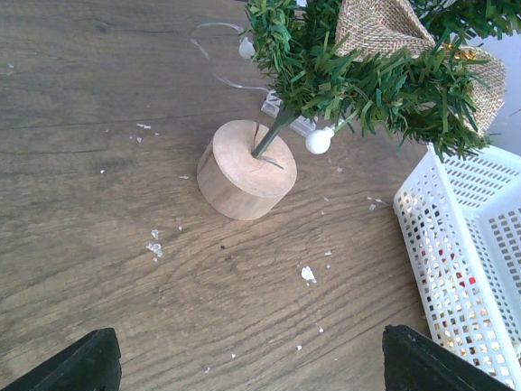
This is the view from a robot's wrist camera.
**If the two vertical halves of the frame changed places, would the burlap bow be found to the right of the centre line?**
No.

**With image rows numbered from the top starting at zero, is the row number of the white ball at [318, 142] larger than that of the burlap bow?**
Yes.

